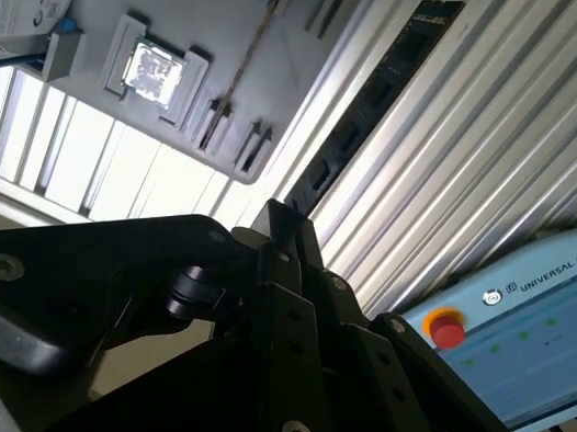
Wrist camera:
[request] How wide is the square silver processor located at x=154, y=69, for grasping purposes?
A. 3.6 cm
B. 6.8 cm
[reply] A
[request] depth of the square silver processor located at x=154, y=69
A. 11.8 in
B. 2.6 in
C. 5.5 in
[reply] A
